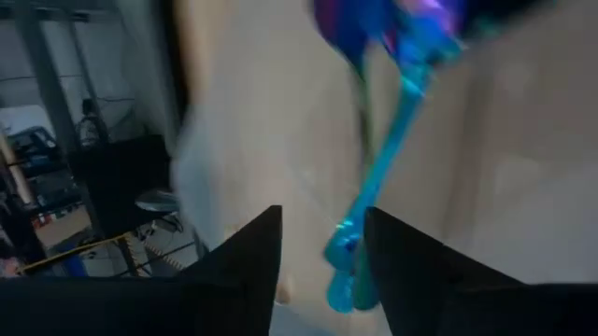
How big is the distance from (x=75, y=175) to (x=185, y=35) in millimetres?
1988

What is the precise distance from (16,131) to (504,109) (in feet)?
9.237

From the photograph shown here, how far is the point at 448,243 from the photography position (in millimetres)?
168

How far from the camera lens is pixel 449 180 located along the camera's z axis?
157mm

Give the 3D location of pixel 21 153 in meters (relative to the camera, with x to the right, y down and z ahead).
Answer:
(-1.774, -0.112, 1.897)

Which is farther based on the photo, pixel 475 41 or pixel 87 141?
pixel 87 141

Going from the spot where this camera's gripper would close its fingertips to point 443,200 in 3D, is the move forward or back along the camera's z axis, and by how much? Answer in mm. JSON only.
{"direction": "forward", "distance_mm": 52}

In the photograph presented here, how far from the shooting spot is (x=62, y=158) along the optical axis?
2065 millimetres

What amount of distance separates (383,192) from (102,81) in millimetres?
2737

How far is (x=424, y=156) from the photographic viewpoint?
6.35 inches

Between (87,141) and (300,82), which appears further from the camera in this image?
(87,141)

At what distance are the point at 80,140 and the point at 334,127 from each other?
249.4cm

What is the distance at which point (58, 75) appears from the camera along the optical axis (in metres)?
1.971

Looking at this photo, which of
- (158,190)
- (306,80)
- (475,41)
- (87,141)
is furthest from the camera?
(87,141)

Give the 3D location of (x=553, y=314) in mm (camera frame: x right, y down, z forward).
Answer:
(31, 18, 37)

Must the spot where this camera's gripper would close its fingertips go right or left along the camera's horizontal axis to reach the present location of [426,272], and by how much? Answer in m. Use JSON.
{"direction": "right", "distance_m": 0.017}

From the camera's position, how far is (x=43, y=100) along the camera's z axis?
6.238 ft

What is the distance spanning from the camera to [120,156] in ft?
6.389

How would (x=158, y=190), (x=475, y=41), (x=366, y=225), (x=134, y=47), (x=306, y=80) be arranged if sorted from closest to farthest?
(x=366, y=225), (x=475, y=41), (x=306, y=80), (x=158, y=190), (x=134, y=47)

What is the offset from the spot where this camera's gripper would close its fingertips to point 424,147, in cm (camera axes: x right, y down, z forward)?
(5.5, -3.1, 5.0)

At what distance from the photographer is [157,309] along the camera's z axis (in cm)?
3.5

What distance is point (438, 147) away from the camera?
155 mm

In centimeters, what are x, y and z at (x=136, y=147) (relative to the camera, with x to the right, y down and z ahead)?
(-110.2, -16.2, 202.1)

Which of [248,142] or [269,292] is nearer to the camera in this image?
[269,292]

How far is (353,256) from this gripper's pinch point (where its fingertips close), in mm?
50

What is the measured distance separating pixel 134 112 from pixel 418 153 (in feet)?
8.185

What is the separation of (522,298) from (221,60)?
9.85 inches
